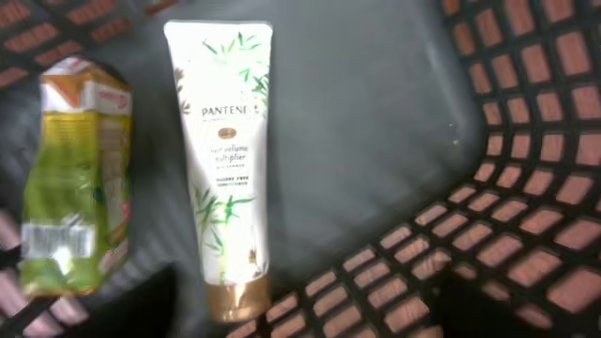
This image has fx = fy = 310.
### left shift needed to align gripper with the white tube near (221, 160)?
Yep

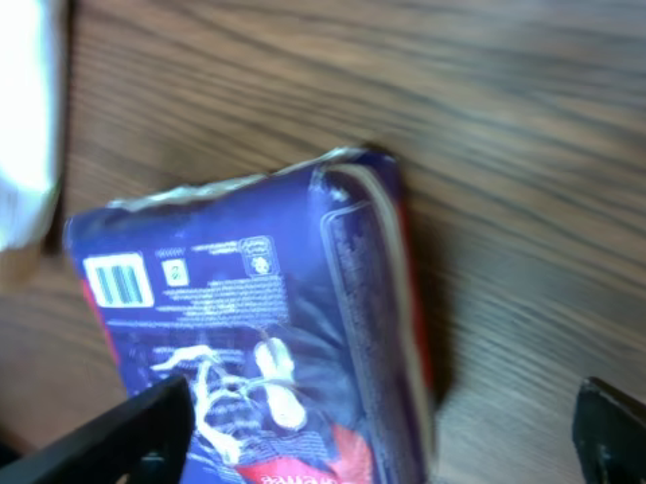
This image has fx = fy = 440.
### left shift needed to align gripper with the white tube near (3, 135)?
Yep

